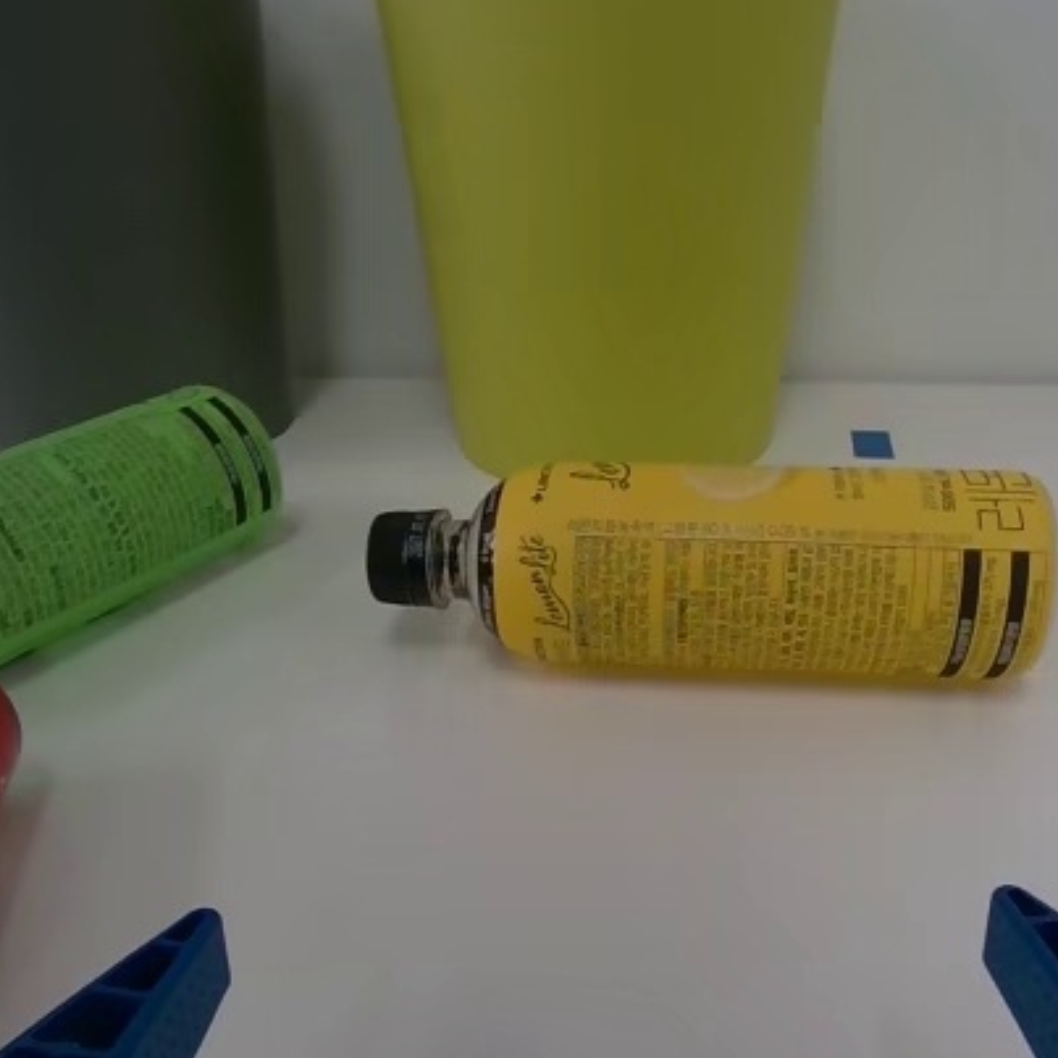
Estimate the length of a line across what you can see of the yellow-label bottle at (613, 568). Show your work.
Physical size ~ 20.5 cm
Opposite edges: (368, 561), (1055, 581)
Size in pixels = sqrt((1055 - 368)**2 + (581 - 561)**2) = 687 px
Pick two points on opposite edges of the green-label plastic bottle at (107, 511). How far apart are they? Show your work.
Physical size ~ 6.3 cm
Opposite edges: (71, 428), (144, 596)
Size in pixels = sqrt((144 - 71)**2 + (596 - 428)**2) = 183 px
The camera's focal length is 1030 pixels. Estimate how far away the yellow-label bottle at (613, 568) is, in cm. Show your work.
Distance from the camera = focal length * physical size / size in pixels = 1030 * 20.5 / 687 = 30.7 cm
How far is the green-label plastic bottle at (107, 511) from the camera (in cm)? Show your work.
Distance from the camera = focal length * physical size / size in pixels = 1030 * 6.3 / 183 = 35.5 cm
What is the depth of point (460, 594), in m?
0.332
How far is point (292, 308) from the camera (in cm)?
61.3
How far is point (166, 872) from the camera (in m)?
0.258
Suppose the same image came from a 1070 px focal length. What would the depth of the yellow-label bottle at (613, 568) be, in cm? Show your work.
Distance from the camera = focal length * physical size / size in pixels = 1070 * 20.5 / 687 = 31.9 cm
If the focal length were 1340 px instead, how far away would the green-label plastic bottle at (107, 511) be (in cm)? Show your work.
Distance from the camera = focal length * physical size / size in pixels = 1340 * 6.3 / 183 = 46.1 cm
